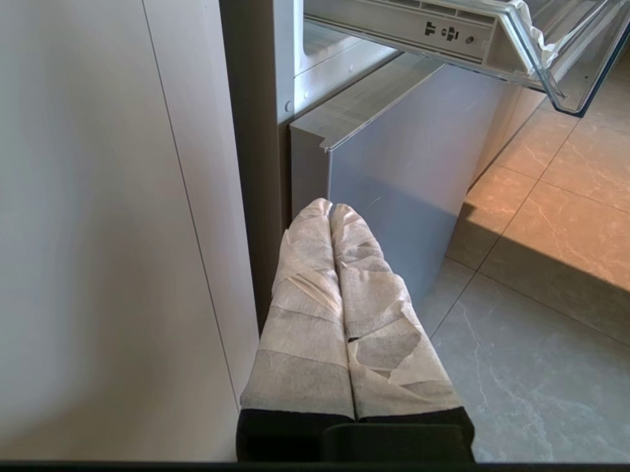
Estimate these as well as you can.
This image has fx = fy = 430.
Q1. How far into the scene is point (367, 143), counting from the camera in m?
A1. Around 0.436 m.

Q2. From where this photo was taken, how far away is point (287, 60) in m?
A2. 0.373 m, roughly.

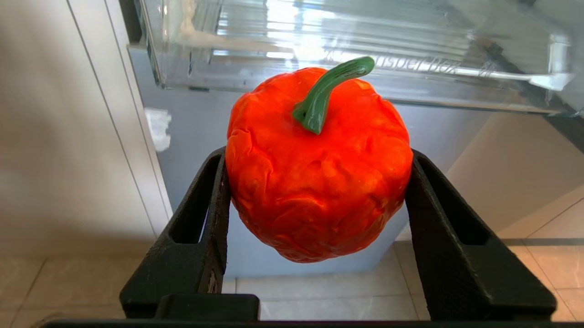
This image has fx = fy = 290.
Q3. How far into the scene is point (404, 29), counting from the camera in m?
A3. Around 0.455 m.

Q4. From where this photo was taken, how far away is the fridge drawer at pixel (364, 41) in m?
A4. 0.447 m, roughly.

